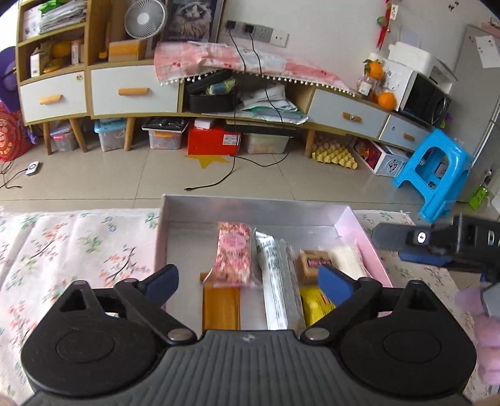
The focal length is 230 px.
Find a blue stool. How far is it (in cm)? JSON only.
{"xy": [434, 178], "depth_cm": 98.3}
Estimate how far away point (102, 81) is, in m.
0.54
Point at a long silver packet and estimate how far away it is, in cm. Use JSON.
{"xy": [276, 281], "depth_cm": 17.4}
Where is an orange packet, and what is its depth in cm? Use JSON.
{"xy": [220, 307], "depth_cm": 16.4}
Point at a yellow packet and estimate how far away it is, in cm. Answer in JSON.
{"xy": [314, 304], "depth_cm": 17.1}
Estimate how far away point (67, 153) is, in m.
0.72
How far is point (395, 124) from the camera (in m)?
0.84
